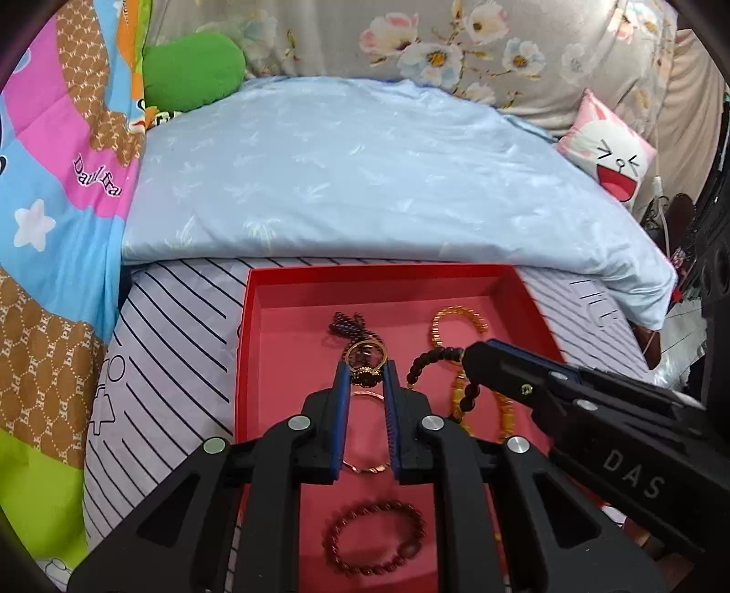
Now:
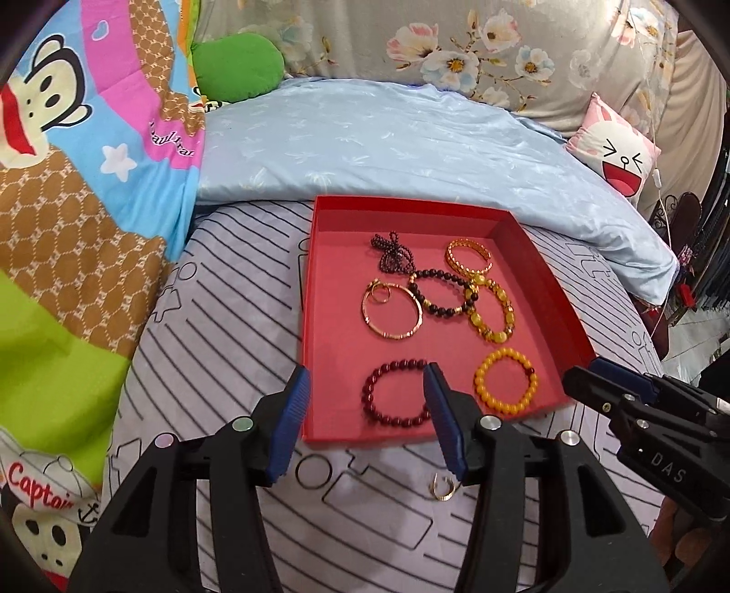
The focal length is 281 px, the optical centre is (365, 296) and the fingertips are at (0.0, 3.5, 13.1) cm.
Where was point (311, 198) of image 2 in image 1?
[252, 255]
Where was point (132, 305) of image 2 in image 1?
[69, 412]
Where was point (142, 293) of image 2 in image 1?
[76, 395]
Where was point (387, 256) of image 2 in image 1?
[350, 349]
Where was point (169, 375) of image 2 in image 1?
[120, 504]
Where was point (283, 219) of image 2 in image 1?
[220, 287]
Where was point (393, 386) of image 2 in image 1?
[361, 534]
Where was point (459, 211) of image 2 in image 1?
[448, 272]
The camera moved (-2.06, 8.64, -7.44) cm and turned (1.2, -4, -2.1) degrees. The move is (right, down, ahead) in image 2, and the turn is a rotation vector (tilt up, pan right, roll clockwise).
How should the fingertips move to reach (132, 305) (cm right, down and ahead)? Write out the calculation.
Match in image 1: (69, 412)
Lens distortion: too large to triangulate
Depth ~ 21.2 cm
Right of the camera ~ -23.7 cm
Down from the camera ~ 0.9 cm
From the fingertips = (right, down, depth) - fingertips = (-23.7, 0.9, 21.2) - (0.0, 3.5, 13.1) = (-23.7, -2.6, 8.1) cm
Would the fingertips close on that exact spot? no
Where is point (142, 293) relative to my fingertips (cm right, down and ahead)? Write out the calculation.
Match in image 1: (76, 395)
Lens distortion: too large to triangulate
Depth ~ 22.6 cm
Right of the camera ~ -23.3 cm
Down from the camera ~ -0.4 cm
From the fingertips = (right, down, depth) - fingertips = (-23.3, -0.4, 22.6) - (0.0, 3.5, 13.1) = (-23.3, -3.9, 9.5) cm
Would the fingertips close on that exact spot? no
